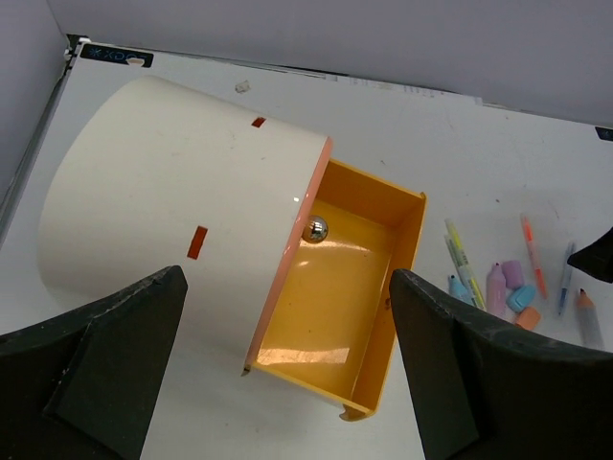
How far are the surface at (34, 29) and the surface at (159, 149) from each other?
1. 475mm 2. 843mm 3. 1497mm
1. 475mm
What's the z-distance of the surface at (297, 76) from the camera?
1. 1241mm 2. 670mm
2. 670mm
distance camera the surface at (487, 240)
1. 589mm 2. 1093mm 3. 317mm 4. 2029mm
1. 589mm
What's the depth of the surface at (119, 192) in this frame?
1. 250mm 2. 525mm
1. 250mm
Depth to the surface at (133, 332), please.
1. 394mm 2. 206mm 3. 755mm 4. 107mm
4. 107mm
